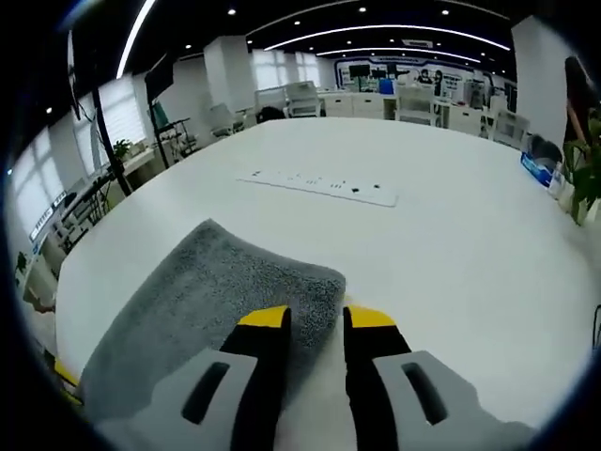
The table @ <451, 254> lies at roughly 164 mm from the camera.
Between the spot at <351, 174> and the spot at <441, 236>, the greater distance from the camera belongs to the spot at <351, 174>.
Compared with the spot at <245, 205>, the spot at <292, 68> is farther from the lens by 4548 mm.
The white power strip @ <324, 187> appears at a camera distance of 296 mm.
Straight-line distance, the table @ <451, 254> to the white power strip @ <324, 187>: 198 mm.
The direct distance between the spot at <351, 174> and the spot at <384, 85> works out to 3142 mm.
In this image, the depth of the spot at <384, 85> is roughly 2453 mm.
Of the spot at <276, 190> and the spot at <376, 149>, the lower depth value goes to the spot at <276, 190>.
